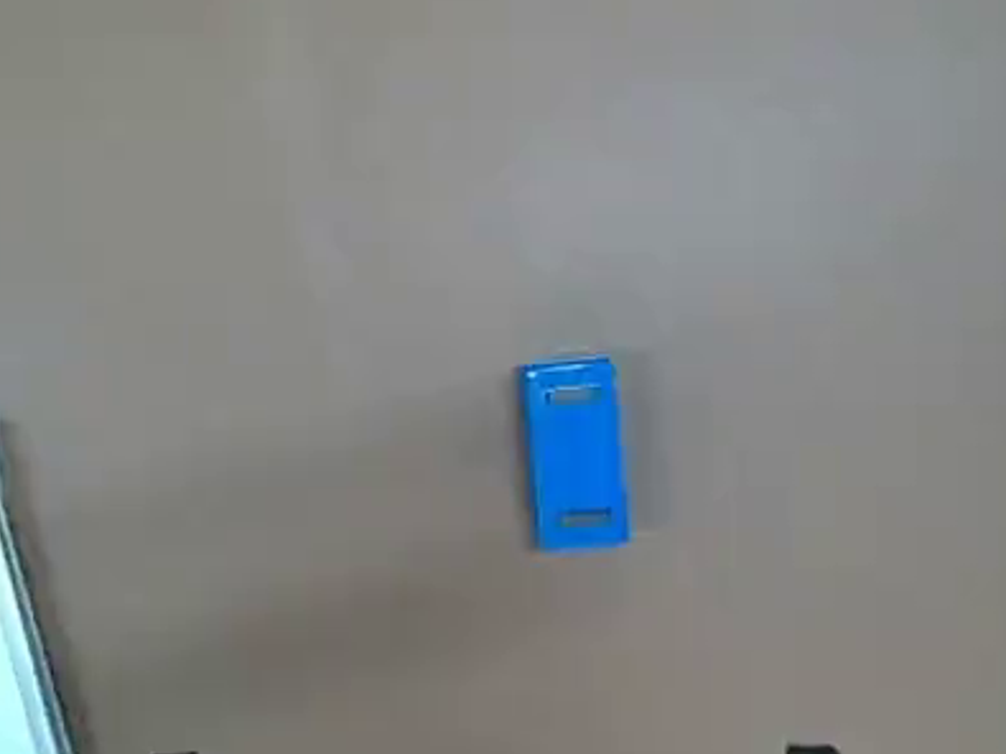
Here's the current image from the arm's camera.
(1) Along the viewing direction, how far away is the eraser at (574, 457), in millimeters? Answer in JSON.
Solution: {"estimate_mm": 555}
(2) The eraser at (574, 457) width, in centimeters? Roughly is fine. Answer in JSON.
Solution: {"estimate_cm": 6}
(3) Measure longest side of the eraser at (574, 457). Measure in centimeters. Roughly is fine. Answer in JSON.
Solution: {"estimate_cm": 11}
